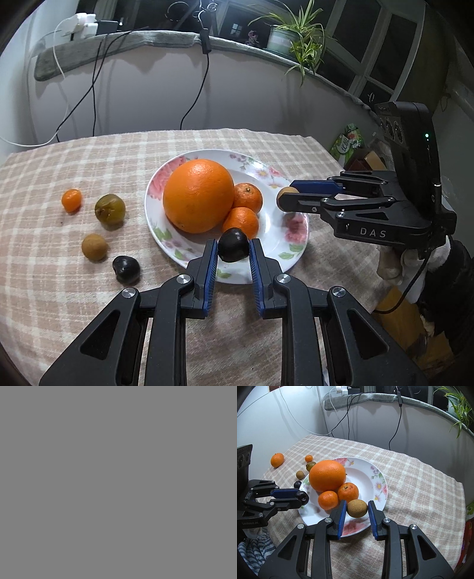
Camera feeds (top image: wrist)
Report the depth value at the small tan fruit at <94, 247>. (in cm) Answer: 12.4 centimetres
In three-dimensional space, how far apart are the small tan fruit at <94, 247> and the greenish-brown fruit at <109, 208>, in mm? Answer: 42 millimetres
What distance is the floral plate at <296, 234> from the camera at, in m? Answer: 0.184 metres
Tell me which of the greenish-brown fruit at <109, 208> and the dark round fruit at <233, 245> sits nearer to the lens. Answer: The dark round fruit
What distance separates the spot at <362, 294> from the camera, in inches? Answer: 6.8 inches
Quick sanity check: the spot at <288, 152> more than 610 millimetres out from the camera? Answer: Nope
